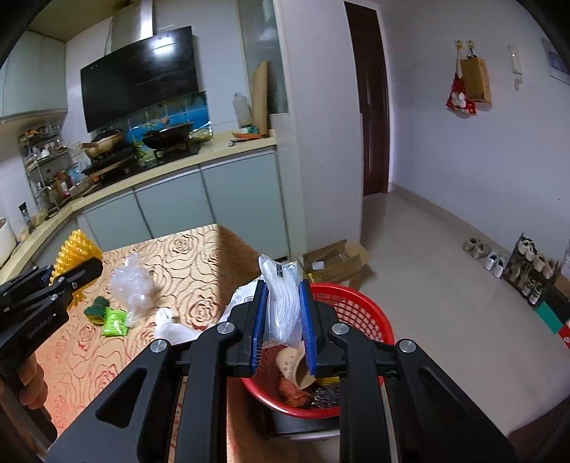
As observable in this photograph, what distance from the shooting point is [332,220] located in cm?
102.5

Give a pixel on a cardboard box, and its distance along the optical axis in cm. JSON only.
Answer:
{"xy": [335, 262], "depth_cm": 102.8}

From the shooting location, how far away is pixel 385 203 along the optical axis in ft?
6.36

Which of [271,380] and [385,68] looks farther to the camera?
[385,68]

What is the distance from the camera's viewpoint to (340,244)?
109.8 cm

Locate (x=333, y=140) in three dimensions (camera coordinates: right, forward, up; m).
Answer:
(0.206, 0.823, 0.379)

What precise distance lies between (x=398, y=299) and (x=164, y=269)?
3.621ft

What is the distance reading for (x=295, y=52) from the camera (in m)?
0.60

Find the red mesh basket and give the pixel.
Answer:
(360, 313)

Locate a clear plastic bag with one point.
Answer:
[134, 281]

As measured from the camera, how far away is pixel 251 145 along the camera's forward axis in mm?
990

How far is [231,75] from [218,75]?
92 millimetres

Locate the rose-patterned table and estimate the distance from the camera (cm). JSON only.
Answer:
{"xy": [185, 264], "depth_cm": 41.0}

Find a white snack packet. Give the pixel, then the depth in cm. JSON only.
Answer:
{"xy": [281, 303], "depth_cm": 11.0}

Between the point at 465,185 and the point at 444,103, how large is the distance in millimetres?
678

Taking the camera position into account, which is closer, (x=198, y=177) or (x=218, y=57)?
(x=198, y=177)

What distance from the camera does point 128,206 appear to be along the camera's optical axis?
0.90 m

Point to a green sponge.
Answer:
(96, 306)

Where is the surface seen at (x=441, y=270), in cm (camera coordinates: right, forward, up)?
(100.5, 111.8, -23.5)

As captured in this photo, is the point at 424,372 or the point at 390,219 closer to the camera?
the point at 424,372

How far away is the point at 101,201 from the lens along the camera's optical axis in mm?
830

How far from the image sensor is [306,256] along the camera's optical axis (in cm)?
107.0

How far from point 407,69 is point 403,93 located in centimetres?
24.8
